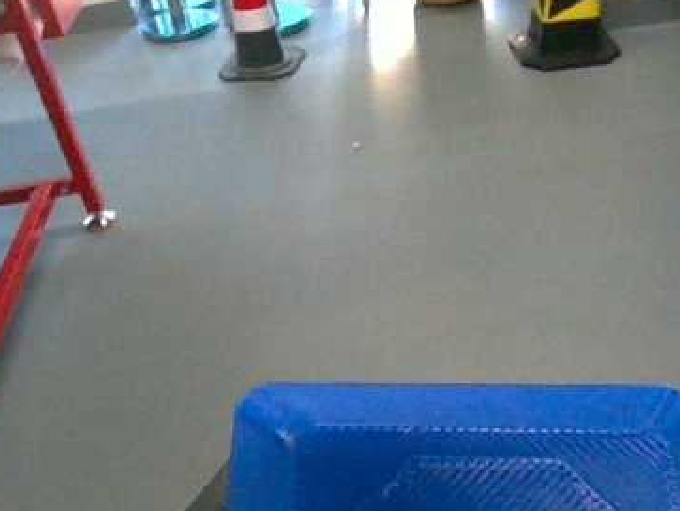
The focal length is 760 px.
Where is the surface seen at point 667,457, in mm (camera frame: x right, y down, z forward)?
(30, 19, 67)

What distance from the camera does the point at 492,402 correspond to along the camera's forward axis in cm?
6.6

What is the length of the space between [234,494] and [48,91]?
1.995m

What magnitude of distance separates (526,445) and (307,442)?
19 mm

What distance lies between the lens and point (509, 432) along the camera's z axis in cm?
6.5

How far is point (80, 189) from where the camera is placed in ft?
6.757

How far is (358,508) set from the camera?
0.212 ft

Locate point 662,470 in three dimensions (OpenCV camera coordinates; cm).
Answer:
(2.8, 1.9, 6.4)

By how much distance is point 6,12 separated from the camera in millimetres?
1777

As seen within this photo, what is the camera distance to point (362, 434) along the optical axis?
67 millimetres

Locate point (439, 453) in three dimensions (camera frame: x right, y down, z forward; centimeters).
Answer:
(0.9, 1.7, 6.4)

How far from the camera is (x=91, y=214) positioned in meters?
2.103

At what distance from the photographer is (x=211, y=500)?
0.072m

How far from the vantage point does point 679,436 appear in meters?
0.068
